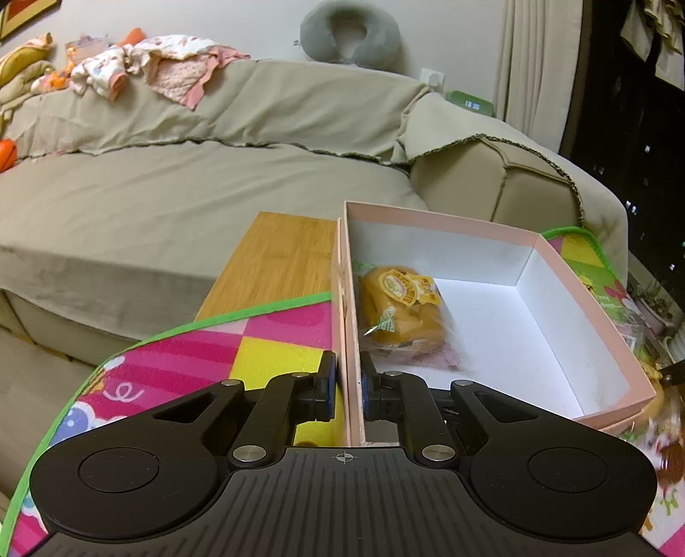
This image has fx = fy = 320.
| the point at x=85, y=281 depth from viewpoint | 43.3 cm |
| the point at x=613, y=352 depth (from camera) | 15.6 cm |
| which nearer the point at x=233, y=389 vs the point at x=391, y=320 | the point at x=233, y=389 |
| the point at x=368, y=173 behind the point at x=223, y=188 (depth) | 19.3 cm |
